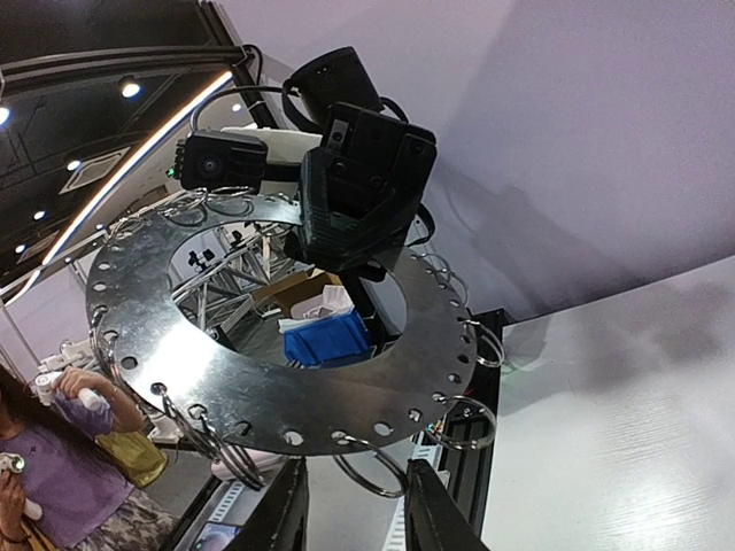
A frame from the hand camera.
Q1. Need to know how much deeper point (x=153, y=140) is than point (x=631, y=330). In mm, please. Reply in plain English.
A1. The distance from the camera to point (x=153, y=140) exceeds that to point (x=631, y=330) by 3364 mm.

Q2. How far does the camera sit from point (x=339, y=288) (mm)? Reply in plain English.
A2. From the lens, point (x=339, y=288) is about 977 mm away.

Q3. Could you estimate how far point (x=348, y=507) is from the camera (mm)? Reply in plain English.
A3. From the lens, point (x=348, y=507) is about 519 mm away.

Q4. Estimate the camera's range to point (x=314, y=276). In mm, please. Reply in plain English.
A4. From the viewpoint of this photo, point (x=314, y=276) is 1050 mm away.

